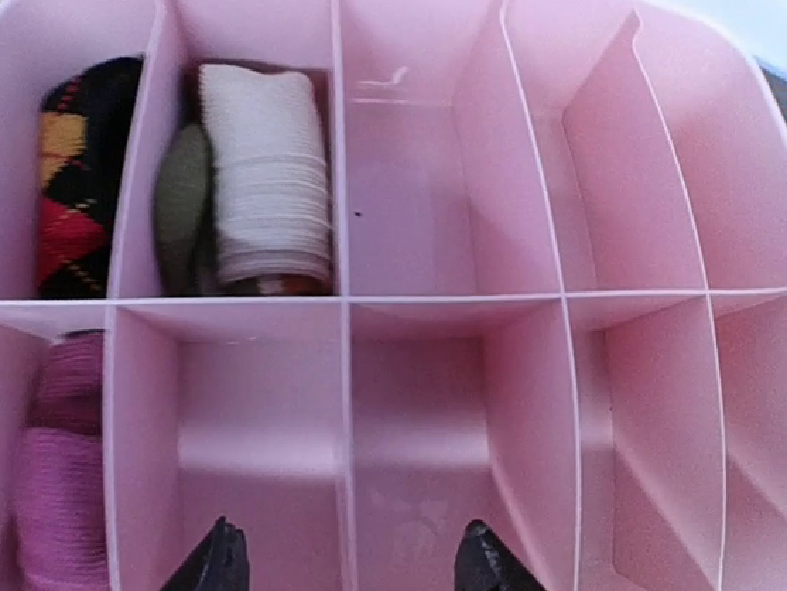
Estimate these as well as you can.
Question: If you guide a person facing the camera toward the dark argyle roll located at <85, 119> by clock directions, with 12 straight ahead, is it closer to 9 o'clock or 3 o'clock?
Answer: 3 o'clock

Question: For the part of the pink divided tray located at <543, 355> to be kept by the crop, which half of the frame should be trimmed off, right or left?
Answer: left

